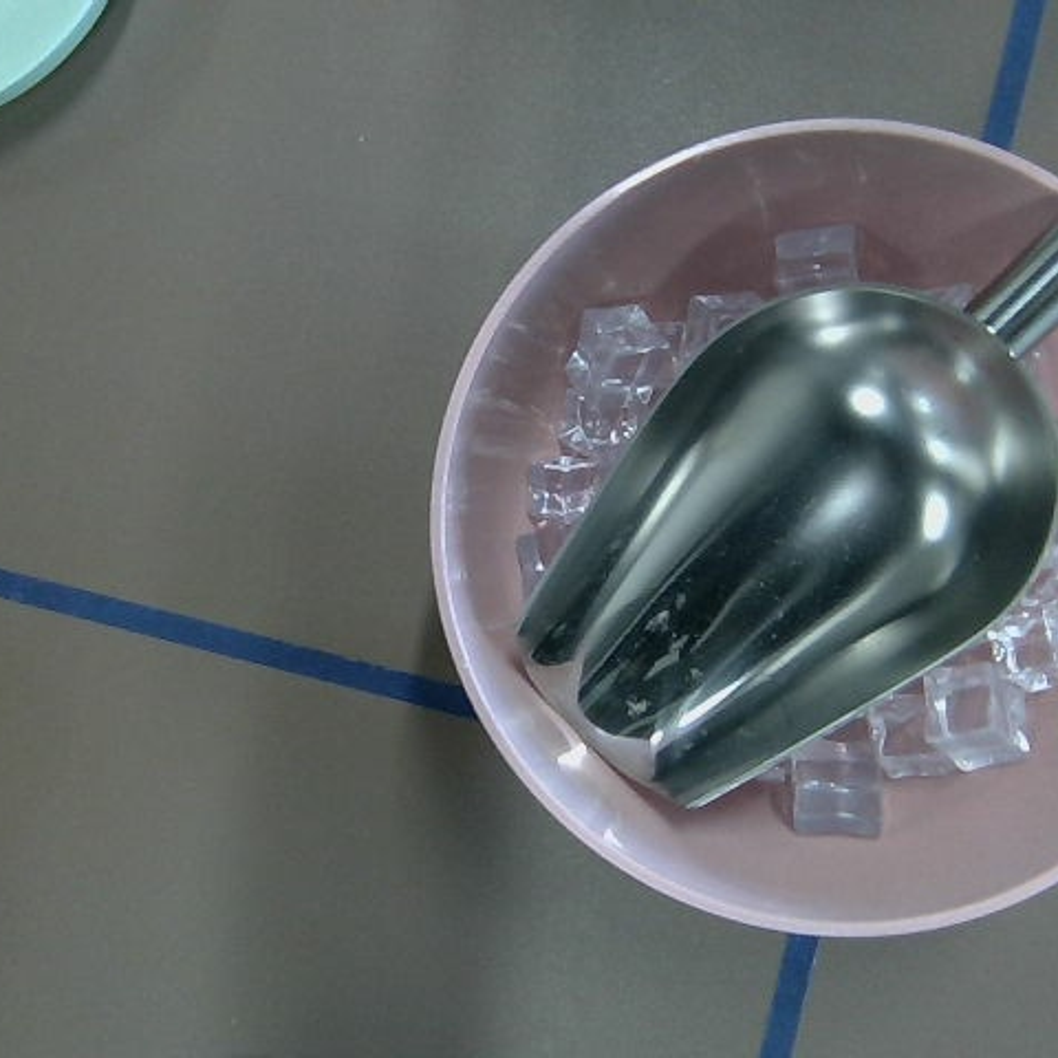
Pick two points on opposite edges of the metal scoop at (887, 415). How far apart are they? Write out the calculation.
True span ≈ 9.0 cm
Edge pixels: (811, 293), (1005, 606)
Span in the image = √((1005 - 811)² + (606 - 293)²) = 368 px
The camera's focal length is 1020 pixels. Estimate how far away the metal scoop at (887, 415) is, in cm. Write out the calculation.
Distance = focal length · true span / span in the image = 1020 · 9.0 / 368 = 24.9 cm
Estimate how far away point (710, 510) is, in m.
0.261
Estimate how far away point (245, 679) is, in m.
0.352
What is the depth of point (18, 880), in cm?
35.3
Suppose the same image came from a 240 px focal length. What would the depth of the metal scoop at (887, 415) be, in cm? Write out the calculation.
Distance = focal length · true span / span in the image = 240 · 9.0 / 368 = 5.9 cm
